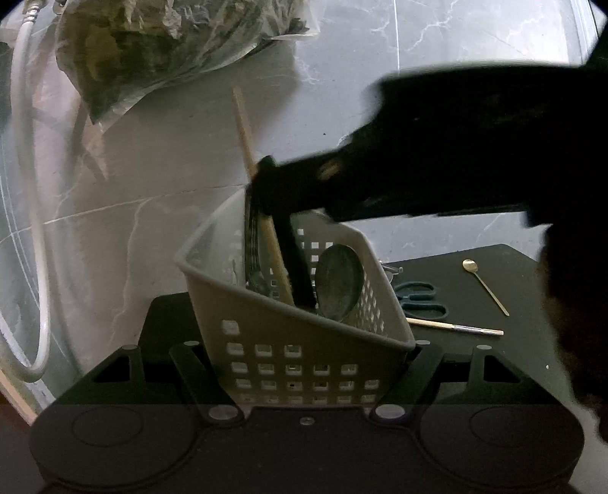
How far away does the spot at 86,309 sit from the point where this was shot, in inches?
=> 13.3in
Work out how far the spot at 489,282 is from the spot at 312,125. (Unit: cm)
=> 34.8cm
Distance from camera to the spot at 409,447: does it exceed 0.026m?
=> yes
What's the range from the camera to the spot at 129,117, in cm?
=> 25.7cm
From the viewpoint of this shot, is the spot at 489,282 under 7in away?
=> no
